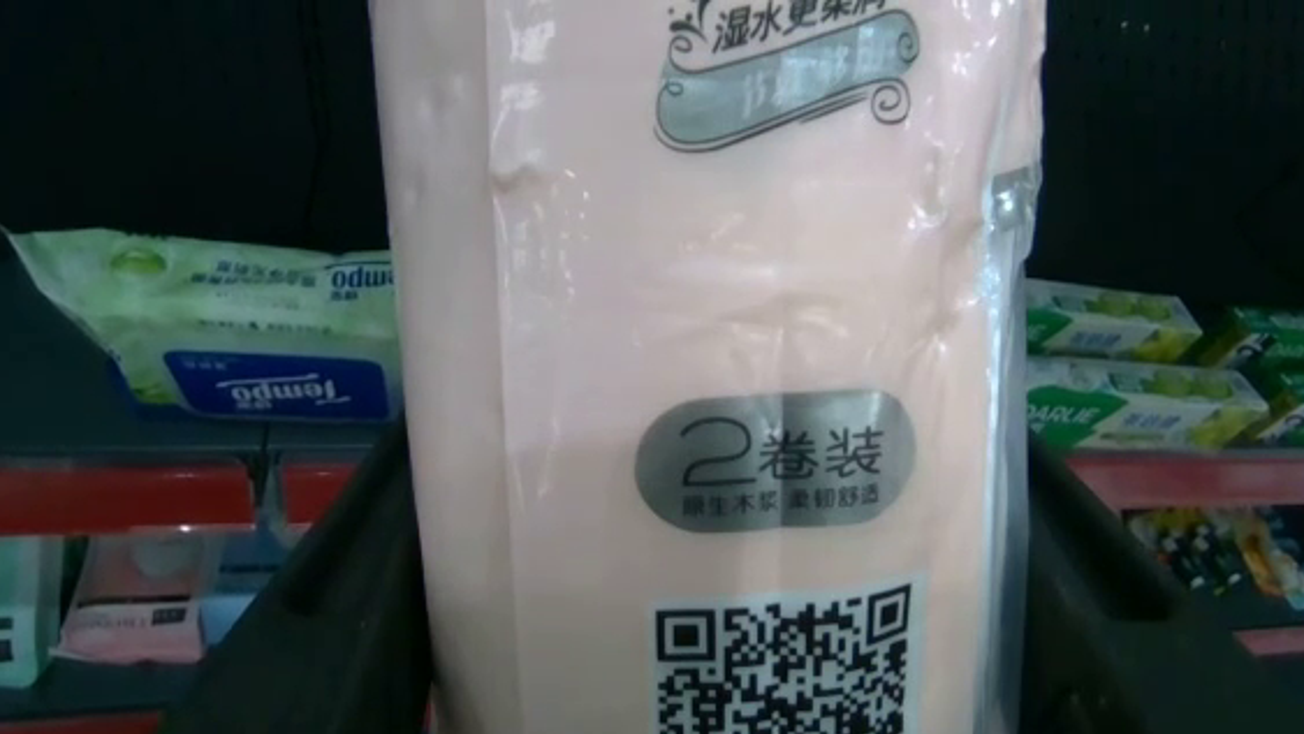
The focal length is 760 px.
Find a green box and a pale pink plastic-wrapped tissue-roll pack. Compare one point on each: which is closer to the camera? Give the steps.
Green box: pixel (1105, 404), depth ≈ 50.2 cm
Pale pink plastic-wrapped tissue-roll pack: pixel (714, 181), depth ≈ 7.0 cm
Compare the depths: 7.0 < 50.2
Answer: pale pink plastic-wrapped tissue-roll pack
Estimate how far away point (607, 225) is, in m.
0.072
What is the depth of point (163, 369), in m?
0.353
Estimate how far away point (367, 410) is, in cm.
39.4
